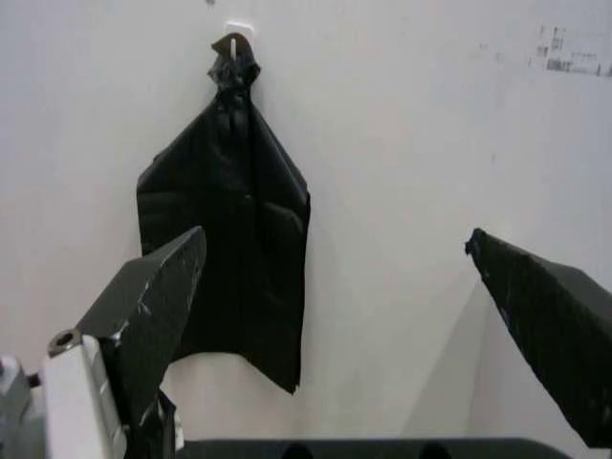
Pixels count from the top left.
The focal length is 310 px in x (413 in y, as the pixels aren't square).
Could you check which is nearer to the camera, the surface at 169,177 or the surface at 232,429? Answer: the surface at 169,177
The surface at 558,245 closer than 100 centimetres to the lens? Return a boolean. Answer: true
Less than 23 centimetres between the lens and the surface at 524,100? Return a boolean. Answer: false
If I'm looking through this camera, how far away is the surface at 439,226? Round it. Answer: 55 centimetres
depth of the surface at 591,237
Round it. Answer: 55 centimetres
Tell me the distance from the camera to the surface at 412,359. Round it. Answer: 60 centimetres
